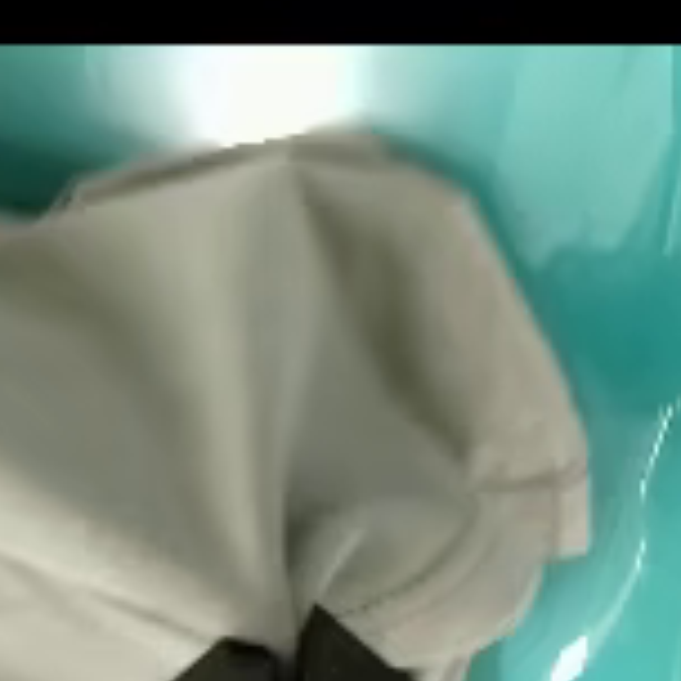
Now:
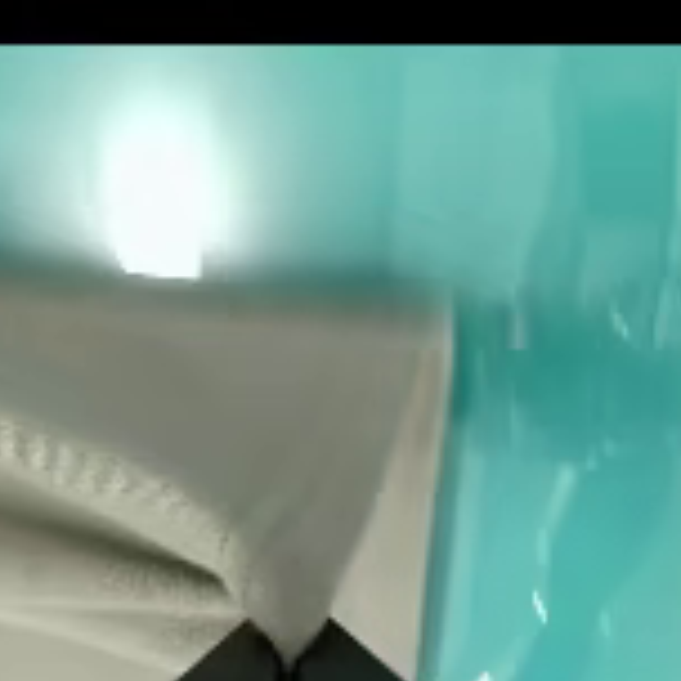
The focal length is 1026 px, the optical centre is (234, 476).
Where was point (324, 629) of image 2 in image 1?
on the gripper
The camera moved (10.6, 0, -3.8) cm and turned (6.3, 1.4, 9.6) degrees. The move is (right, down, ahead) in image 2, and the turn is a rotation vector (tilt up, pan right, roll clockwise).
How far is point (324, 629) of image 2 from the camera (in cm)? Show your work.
Same point in image 1: it moves with the camera, so can't triangulate
Estimated depth ≈ 15.3 cm
